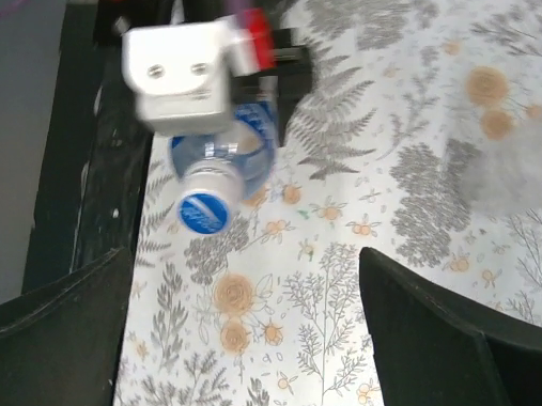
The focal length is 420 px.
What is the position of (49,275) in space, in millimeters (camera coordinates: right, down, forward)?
(-240, 78, 441)

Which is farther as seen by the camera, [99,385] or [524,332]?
[99,385]

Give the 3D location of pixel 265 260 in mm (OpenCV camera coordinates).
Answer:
(-6, 57, 424)

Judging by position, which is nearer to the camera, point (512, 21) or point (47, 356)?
point (47, 356)

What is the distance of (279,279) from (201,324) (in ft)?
0.300

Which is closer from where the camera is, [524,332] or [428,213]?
[524,332]

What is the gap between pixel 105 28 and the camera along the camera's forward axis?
18.45 inches

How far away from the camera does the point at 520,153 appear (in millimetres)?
417

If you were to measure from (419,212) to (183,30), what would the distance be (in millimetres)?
309

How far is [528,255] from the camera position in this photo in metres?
0.404

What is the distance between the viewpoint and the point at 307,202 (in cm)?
42.8

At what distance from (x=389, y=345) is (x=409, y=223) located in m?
0.316

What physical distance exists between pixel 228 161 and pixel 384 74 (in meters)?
0.289

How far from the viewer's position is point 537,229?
407 millimetres

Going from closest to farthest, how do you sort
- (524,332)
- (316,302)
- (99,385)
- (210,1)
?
1. (524,332)
2. (99,385)
3. (210,1)
4. (316,302)

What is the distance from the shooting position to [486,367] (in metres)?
0.071

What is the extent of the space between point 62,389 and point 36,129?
0.451m

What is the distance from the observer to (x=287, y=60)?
0.766 ft

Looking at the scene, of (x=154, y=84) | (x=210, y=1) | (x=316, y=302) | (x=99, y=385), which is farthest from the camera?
(x=316, y=302)

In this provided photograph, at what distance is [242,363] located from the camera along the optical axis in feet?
1.354

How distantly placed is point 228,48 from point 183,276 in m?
0.292

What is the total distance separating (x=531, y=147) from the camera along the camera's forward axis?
0.417m

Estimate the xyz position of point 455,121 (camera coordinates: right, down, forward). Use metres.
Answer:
(0.183, -0.081, 0.426)
